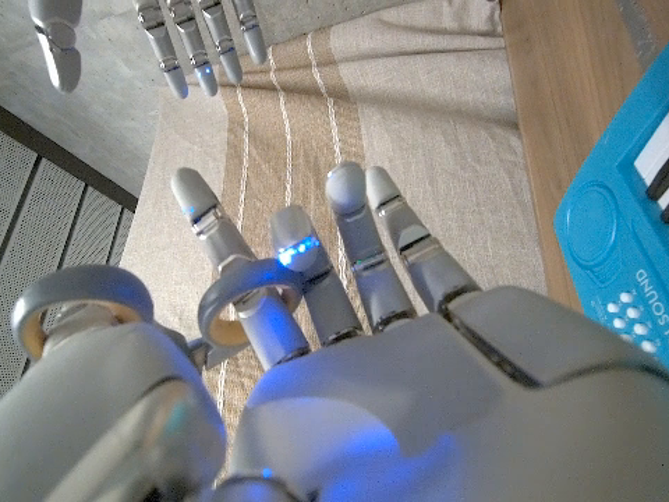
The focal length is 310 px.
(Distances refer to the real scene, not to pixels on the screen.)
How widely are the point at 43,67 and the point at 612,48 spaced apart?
132.0 centimetres

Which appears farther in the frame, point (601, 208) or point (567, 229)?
point (567, 229)

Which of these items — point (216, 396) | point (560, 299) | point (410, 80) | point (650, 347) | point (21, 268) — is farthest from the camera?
point (21, 268)

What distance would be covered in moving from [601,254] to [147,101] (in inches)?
47.03

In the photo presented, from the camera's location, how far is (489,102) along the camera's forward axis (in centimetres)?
63.6

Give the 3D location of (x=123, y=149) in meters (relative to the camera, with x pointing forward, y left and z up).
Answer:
(1.213, 0.878, 0.385)

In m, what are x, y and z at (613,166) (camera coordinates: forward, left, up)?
(0.253, -0.204, 0.057)

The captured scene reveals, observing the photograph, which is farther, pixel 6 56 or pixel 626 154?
pixel 6 56

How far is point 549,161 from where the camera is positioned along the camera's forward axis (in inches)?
18.00

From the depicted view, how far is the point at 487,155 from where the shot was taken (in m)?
0.56

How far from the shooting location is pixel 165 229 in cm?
67.5

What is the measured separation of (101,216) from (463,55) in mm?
1482

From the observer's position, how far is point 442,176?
1.866 ft

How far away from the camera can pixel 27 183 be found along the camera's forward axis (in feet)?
3.46

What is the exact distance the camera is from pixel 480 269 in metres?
0.51

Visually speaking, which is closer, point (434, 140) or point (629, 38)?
point (629, 38)

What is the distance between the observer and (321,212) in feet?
1.97

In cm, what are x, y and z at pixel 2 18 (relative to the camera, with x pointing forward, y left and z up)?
(74.9, 87.9, 56.4)

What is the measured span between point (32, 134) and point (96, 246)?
44.5 cm

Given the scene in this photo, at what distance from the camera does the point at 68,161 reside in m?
1.21

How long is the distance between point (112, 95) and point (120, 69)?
134 millimetres

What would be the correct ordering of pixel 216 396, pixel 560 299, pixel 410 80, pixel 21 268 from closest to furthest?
pixel 560 299 → pixel 216 396 → pixel 410 80 → pixel 21 268

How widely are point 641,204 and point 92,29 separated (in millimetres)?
1127
